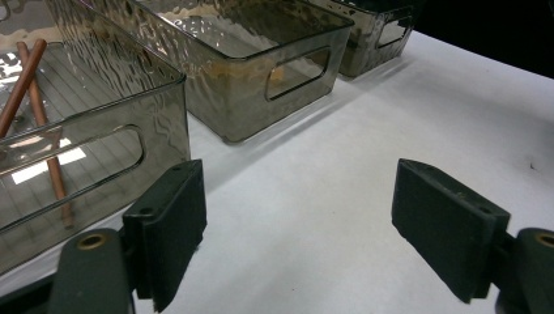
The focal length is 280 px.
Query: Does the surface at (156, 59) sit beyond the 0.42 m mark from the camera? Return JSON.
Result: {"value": false}
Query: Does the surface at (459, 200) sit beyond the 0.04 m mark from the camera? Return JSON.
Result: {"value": true}
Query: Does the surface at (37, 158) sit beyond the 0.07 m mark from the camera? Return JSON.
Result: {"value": true}
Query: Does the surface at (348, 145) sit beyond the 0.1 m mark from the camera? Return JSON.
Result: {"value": true}
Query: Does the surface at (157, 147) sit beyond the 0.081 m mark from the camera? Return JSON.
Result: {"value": true}
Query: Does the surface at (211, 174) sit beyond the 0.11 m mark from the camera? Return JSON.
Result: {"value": true}
